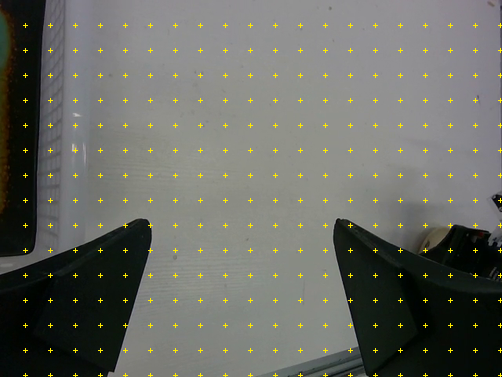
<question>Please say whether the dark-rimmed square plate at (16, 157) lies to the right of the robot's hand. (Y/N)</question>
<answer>N</answer>
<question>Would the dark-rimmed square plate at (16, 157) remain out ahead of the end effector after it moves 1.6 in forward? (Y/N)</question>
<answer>Y</answer>
